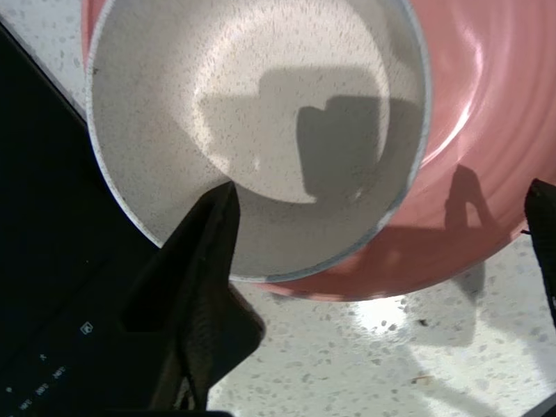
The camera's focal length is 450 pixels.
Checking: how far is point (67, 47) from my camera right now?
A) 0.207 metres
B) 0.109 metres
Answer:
A)
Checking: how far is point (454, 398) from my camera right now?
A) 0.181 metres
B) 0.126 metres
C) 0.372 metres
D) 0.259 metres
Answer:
A)
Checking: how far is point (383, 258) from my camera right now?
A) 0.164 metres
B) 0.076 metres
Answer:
A)
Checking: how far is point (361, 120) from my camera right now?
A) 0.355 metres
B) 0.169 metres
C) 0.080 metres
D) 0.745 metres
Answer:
B)
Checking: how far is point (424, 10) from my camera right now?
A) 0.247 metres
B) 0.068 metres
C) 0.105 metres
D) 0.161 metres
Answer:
D)
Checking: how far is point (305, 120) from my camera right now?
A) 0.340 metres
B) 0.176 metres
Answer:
B)
